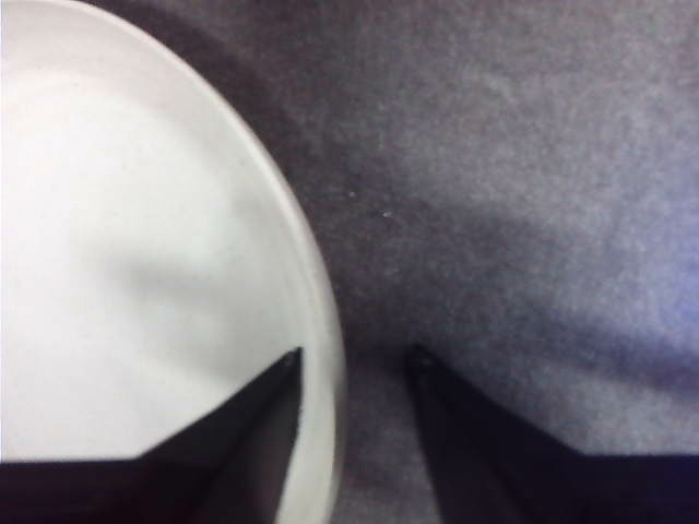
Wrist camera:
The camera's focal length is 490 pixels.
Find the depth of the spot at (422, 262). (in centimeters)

12.5 cm

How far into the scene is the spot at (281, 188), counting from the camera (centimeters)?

12.5 cm

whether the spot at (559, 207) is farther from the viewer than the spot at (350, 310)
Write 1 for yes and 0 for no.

0

